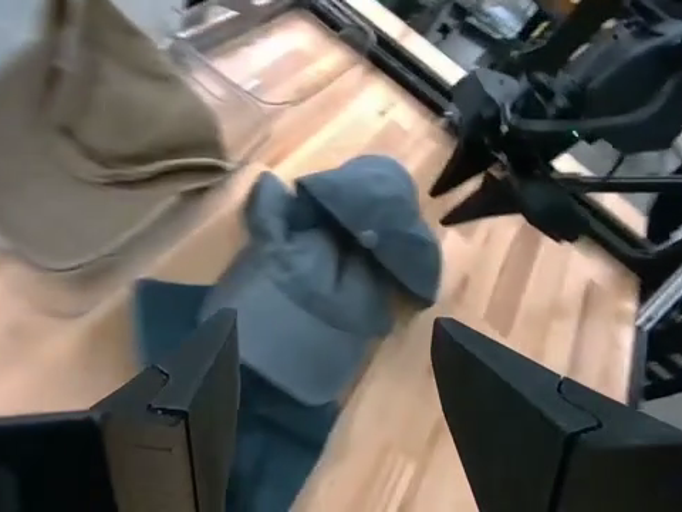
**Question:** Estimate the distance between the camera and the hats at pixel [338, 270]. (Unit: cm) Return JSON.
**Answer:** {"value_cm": 45.9}

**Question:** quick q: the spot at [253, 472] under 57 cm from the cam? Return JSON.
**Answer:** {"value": true}

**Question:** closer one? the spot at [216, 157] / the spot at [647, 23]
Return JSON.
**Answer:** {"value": "spot at [647, 23]"}

